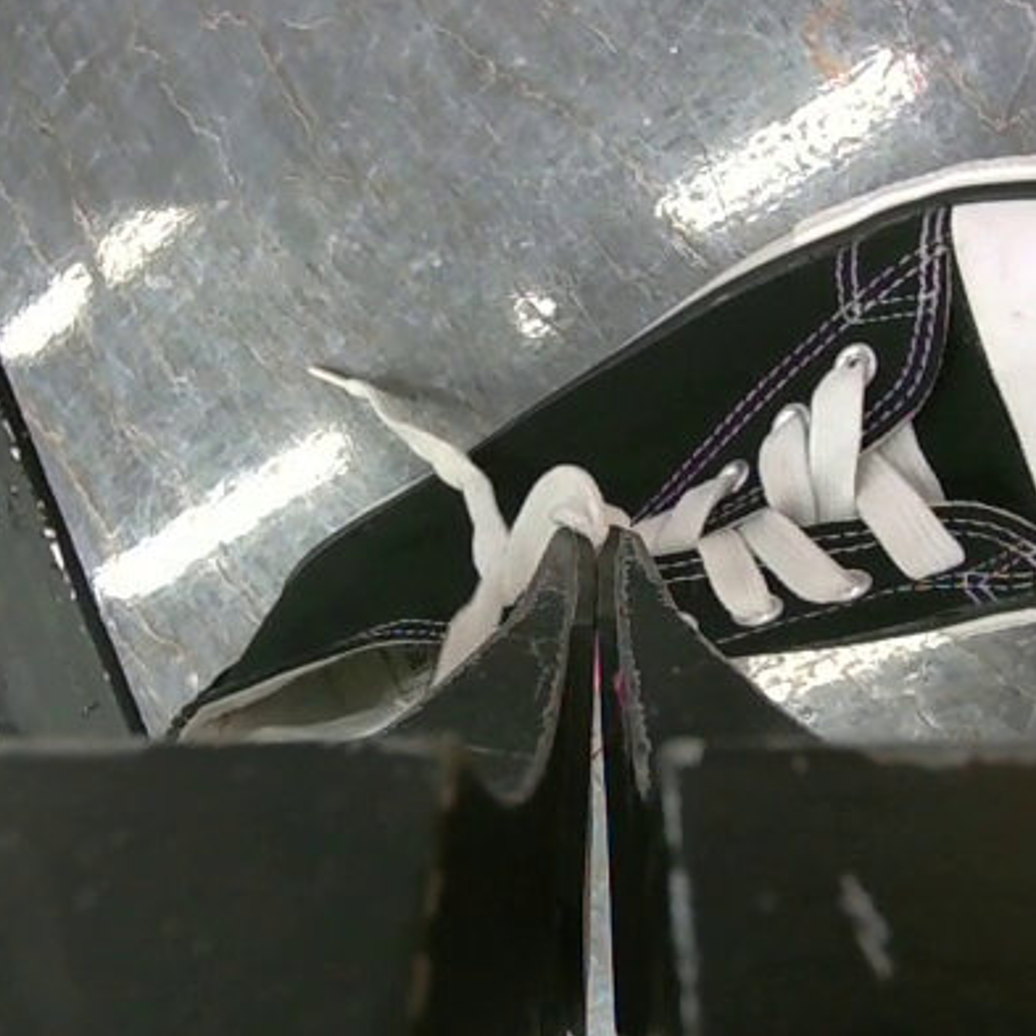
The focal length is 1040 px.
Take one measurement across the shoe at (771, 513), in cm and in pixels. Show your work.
Real span ~ 7.9 cm
Edge pixels: (727, 273), (796, 646)
Span in the image = sqrt((796 - 727)**2 + (646 - 273)**2) = 379 px
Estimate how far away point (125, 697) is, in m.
0.354
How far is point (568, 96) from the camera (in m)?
0.261
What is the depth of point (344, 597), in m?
0.258
